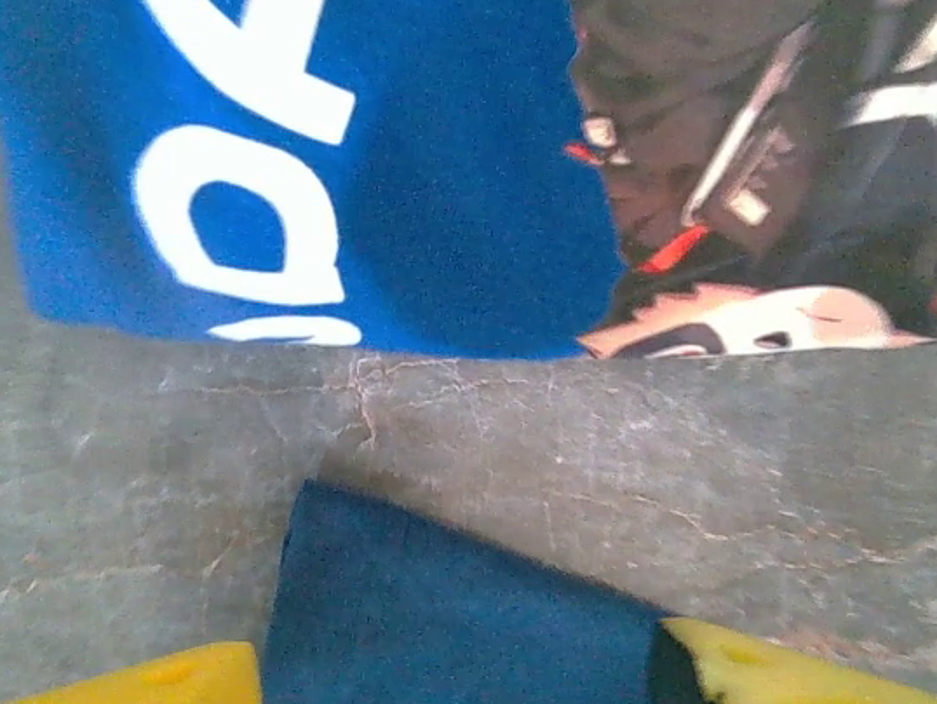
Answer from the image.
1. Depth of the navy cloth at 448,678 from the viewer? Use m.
0.171 meters.
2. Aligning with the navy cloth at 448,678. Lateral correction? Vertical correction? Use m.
Left: 0.001 meters and down: 0.064 meters.
